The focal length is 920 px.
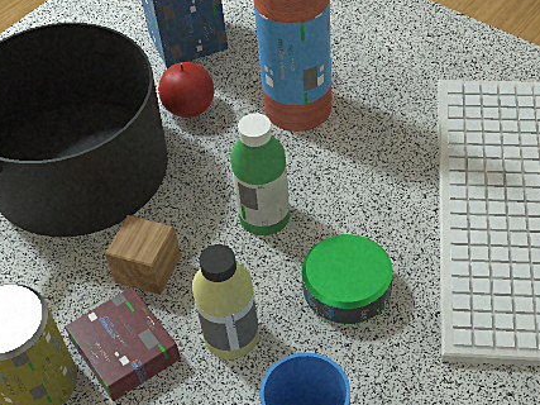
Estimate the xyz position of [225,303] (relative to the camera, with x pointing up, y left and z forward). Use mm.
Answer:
(-85, 37, 771)

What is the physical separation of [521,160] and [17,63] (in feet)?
1.781

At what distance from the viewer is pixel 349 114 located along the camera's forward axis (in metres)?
1.028

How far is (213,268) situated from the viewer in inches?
29.70

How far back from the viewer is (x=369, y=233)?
36.17 inches

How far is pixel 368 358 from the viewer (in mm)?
827

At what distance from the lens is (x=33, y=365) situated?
75.1 cm

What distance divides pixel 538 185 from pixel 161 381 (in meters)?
0.421

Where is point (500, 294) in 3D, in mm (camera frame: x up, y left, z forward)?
(-85, -213, 843)

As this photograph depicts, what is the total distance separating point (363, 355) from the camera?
2.722 feet

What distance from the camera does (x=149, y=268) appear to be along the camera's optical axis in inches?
33.67

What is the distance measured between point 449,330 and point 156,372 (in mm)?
269

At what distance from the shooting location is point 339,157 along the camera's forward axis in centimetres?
98.7

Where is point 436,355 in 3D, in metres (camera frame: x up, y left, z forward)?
(-0.138, -0.152, 0.824)

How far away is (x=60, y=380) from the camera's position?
31.20 inches
